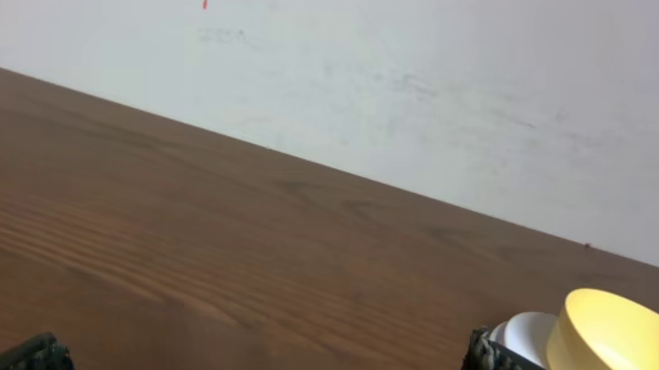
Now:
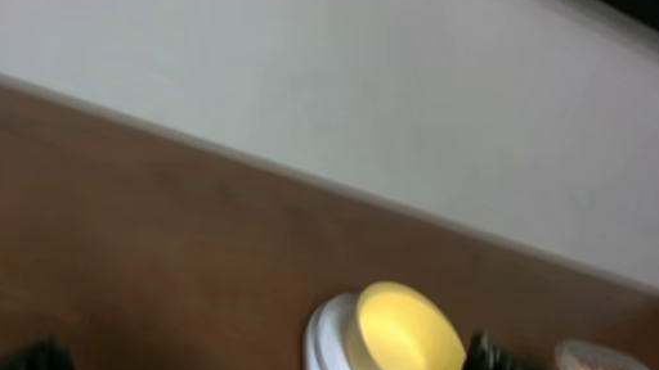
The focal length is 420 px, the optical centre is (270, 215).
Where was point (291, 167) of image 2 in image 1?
[424, 193]
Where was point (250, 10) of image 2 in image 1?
[382, 21]
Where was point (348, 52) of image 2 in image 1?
[490, 54]
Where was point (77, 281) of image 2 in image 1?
[214, 278]
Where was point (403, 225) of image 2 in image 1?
[570, 258]
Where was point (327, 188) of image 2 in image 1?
[468, 215]
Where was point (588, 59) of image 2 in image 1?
out of view
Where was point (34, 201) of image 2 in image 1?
[168, 203]
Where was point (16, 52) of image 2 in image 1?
[154, 86]
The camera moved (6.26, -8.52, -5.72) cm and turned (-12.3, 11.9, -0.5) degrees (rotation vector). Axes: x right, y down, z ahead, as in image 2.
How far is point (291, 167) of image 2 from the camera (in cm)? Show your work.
Match in image 1: (424, 193)
Lens distortion: small
Corrected for the turn = (424, 193) rotated by (12.3, -11.9, 0.5) degrees = (335, 104)
Disparity in y = 104 - 167 = -63 px
Pixels from centre = 104 - 215 = -111 px
Depth = (focal length * move down - pixels from centre * move ahead) / disparity = (420 * (-8.52) - (-111) * (-5.72)) / (-63) = (-3578.4 - 634.92) / (-63) = -4213.32 / (-63) = 66.9 cm
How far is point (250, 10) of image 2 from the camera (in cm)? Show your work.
Match in image 1: (382, 21)
Lens distortion: small
Corrected for the turn = (382, 21) rotated by (12.3, -11.9, 0.5) degrees = (303, -92)
Disparity in y = -92 - 10 = -102 px
Pixels from centre = -92 - 215 = -307 px
Depth = (focal length * move down - pixels from centre * move ahead) / disparity = (420 * (-8.52) - (-307) * (-5.72)) / (-102) = (-3578.4 - 1756.04) / (-102) = -5334.44 / (-102) = 52.3 cm
